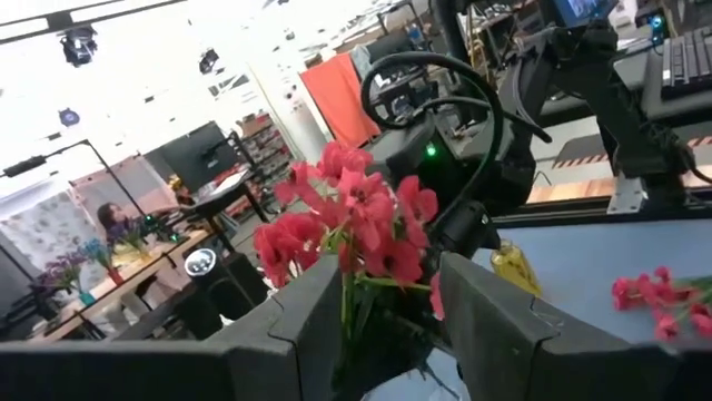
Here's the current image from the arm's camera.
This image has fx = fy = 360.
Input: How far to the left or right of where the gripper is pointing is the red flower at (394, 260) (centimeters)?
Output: Right: 1.1 cm.
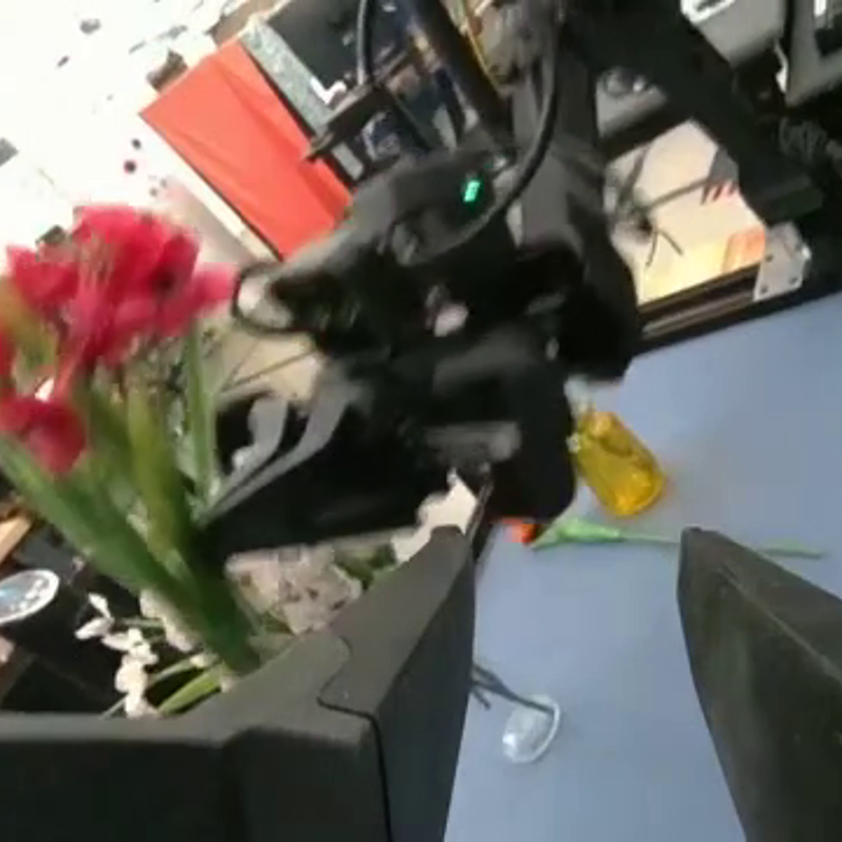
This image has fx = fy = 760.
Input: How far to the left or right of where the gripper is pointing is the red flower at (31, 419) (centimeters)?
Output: Left: 14.5 cm.
